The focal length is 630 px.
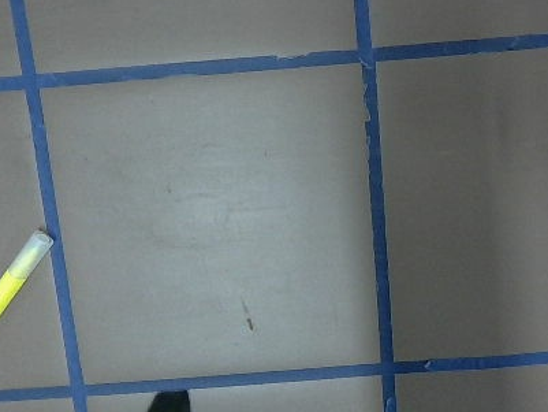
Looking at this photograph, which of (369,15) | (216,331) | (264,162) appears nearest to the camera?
(369,15)

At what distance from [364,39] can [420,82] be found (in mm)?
50

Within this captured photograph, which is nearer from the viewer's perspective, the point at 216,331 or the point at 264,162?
the point at 264,162

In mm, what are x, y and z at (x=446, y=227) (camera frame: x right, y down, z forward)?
(127, 16, 462)

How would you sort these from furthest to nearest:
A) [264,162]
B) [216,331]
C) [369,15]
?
[216,331] → [264,162] → [369,15]

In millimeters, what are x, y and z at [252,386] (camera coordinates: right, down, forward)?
(-16, 140, 503)

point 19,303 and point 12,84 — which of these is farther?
point 19,303

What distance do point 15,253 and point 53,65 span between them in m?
0.144

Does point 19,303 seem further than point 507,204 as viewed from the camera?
Yes

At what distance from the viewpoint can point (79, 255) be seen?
0.490 m

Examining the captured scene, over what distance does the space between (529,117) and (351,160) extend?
0.131 metres

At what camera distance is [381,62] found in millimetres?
439

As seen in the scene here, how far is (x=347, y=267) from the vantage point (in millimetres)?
475

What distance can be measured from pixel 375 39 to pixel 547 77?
0.126 metres

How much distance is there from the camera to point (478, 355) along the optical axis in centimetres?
48.2

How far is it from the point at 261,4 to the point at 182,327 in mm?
247

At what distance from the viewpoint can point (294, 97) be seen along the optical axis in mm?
450

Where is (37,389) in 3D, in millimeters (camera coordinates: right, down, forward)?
(-182, 142, 519)

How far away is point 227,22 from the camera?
1.451 ft

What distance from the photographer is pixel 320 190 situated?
1.522ft

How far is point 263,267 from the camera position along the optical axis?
48.1cm

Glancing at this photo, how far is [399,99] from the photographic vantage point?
44.4 centimetres

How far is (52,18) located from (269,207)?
201 millimetres
